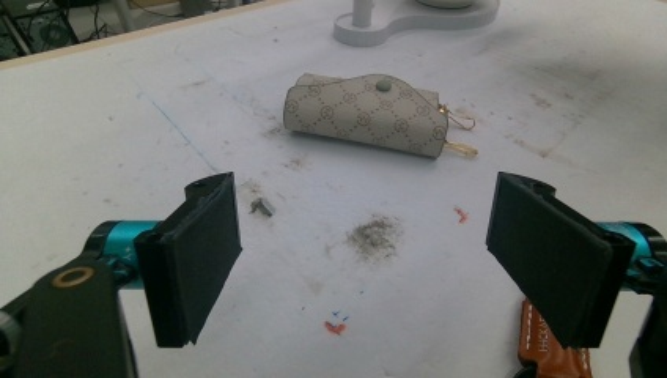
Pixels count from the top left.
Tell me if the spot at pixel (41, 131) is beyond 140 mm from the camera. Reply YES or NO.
YES.
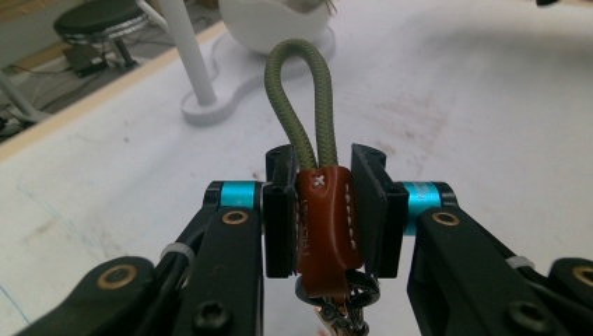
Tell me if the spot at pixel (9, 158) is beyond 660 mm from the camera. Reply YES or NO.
NO.
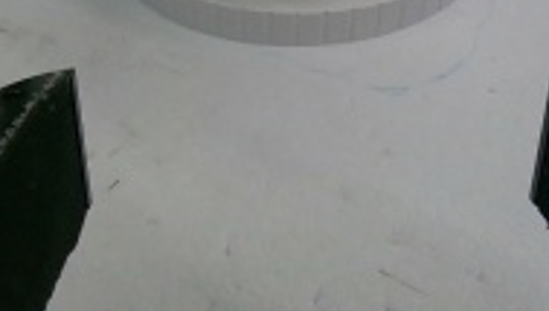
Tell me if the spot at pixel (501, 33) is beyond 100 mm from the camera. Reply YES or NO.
YES.
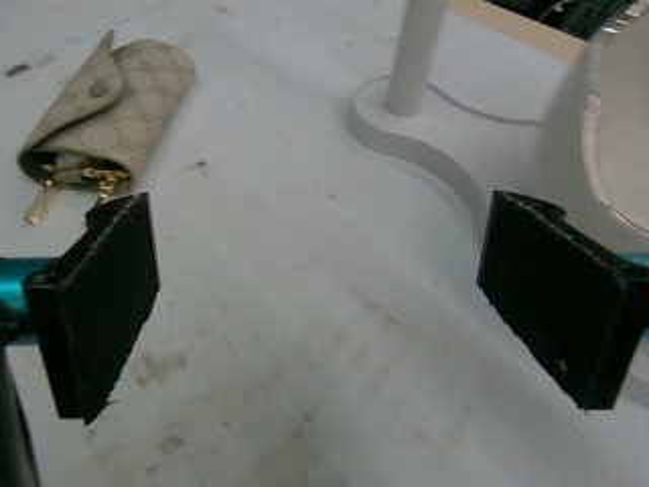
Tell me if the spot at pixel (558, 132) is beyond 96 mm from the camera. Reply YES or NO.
YES.
